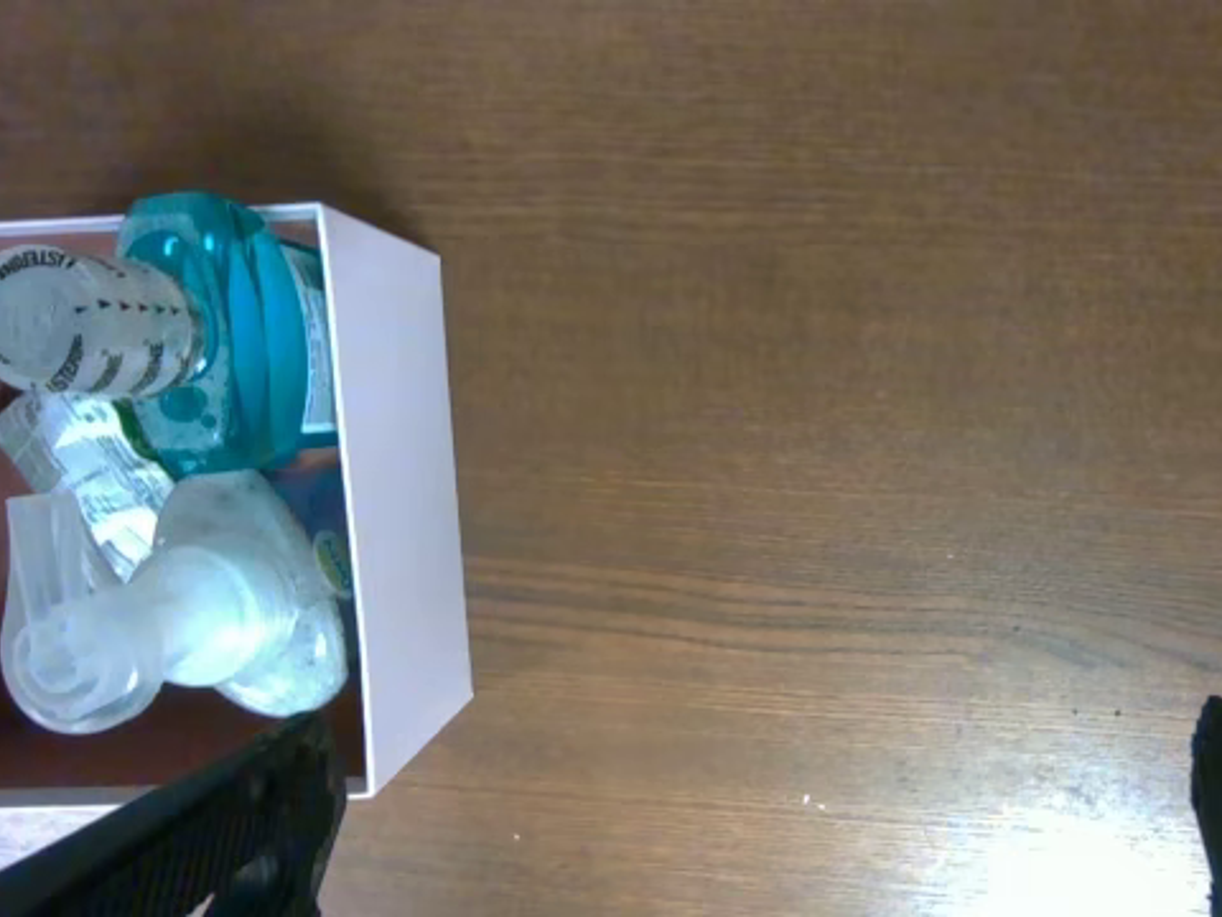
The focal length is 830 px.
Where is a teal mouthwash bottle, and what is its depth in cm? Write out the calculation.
Position in the image: (179, 327)
Edge pixels: (136, 205), (161, 461)
Size in pixels = √((161 - 136)² + (461 - 205)²) = 257 px
Physical size ≈ 6.7 cm
Depth = focal length · physical size / size in pixels = 830 · 6.7 / 257 = 21.6 cm
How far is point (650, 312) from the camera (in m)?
0.344
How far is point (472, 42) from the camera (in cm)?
33.9
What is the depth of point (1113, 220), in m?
0.334
